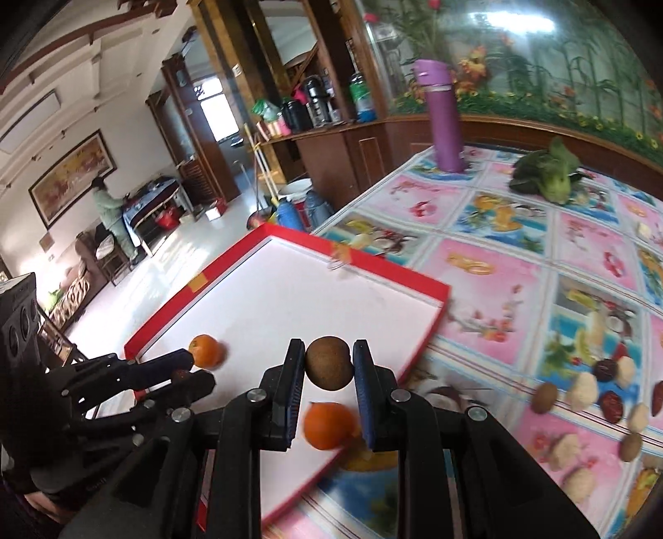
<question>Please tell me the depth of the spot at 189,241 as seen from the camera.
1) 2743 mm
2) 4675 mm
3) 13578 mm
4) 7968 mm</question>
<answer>1</answer>
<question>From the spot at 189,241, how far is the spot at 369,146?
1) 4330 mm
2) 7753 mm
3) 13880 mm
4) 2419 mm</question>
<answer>4</answer>
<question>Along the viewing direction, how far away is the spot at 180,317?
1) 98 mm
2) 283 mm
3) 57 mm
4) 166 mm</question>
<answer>2</answer>
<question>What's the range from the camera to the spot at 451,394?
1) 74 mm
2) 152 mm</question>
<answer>2</answer>
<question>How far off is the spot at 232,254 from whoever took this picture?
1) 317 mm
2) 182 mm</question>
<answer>1</answer>
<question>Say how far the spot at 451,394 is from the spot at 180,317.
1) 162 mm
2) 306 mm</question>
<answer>2</answer>
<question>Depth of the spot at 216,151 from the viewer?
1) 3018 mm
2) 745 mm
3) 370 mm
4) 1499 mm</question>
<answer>1</answer>
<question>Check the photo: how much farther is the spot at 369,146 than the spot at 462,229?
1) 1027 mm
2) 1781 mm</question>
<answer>1</answer>
